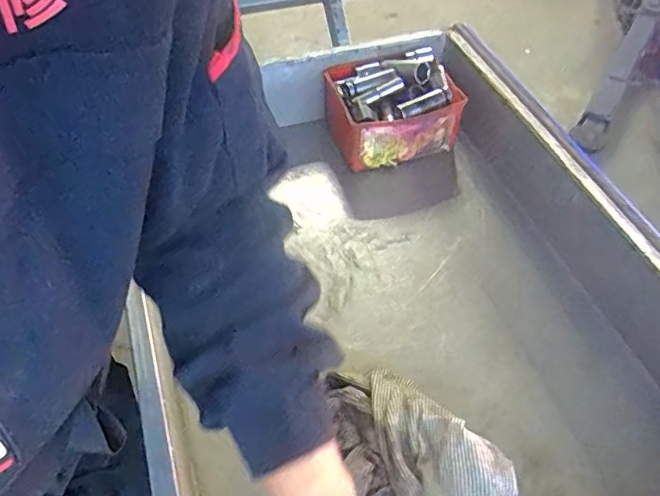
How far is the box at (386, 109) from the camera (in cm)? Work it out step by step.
Opposite edges: (328, 124), (466, 95)
Real span ≈ 21.0 cm
Apparent span = sqrt((466 - 328)^2 + (124 - 95)^2) = 141 px
Focal length ≈ 570 px
Distance = focal length * real span / apparent span = 570 * 21.0 / 141 = 84.9 cm
